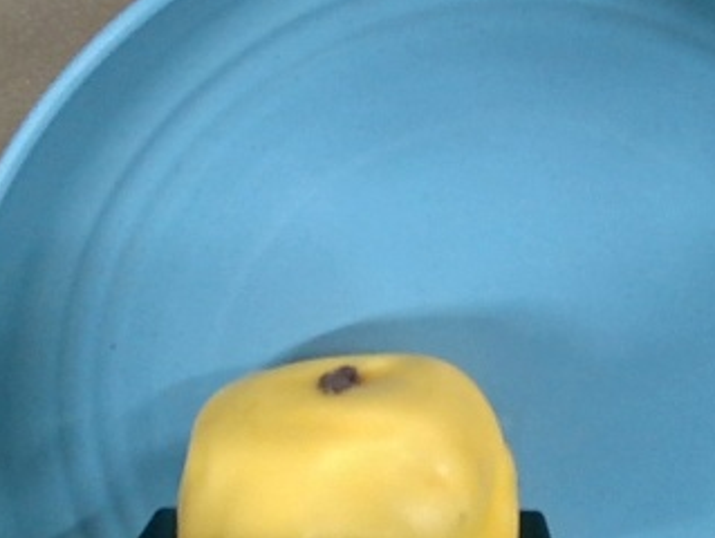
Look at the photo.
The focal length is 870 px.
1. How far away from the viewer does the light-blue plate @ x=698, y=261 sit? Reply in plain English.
About 6.3 inches from the camera.
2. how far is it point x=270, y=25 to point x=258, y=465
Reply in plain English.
My estimate is 2.7 inches.
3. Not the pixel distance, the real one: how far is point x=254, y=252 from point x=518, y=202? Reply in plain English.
They're about 1.9 inches apart.
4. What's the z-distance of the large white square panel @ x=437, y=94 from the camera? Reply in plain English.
The camera can't see the large white square panel from here.
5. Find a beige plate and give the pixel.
This photo doesn't show any beige plate.
